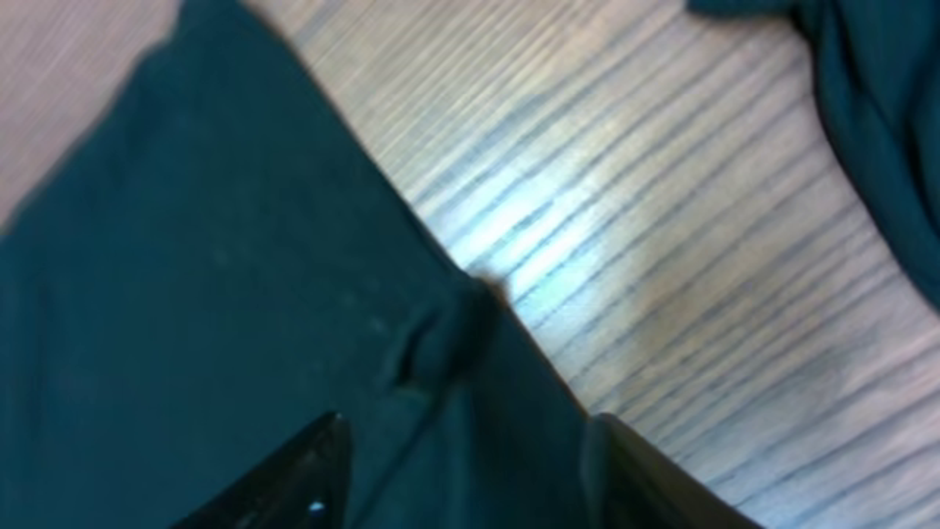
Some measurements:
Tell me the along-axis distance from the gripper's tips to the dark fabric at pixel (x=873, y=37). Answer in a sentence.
The forward offset of the dark fabric at pixel (x=873, y=37) from the gripper's fingertips along the approach axis is 6.4 cm.

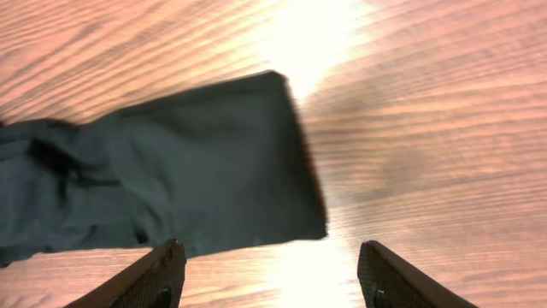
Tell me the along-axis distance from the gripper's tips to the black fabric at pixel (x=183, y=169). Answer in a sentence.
The forward offset of the black fabric at pixel (x=183, y=169) from the gripper's fingertips along the approach axis is 15.8 cm.

